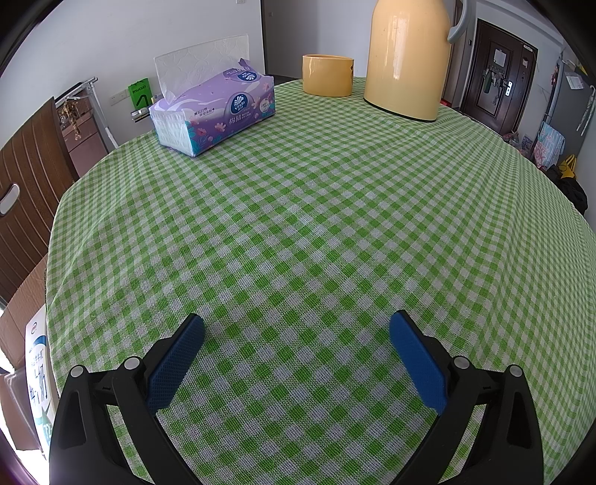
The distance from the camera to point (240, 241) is 5.3in.
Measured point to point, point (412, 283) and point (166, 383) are 5.0in apart.
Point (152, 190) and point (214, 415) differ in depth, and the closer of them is point (214, 415).
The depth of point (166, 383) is 2.4in.
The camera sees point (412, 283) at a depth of 4.6in.
